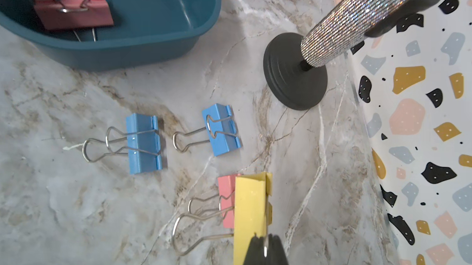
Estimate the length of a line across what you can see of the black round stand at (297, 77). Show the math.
Physical span ≈ 10.9 cm
Endpoints: (270, 41), (317, 104)
Span in the image = √((317 − 270)² + (104 − 41)²) = 79 px
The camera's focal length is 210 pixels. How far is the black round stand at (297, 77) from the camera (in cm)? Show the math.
Depth = focal length × physical span / span in the image = 210 × 10.9 / 79 = 29.0 cm
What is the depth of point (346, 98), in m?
0.38
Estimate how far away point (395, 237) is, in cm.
39.9
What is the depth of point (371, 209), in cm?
35.8
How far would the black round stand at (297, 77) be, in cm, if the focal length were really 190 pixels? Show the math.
Depth = focal length × physical span / span in the image = 190 × 10.9 / 79 = 26.2 cm
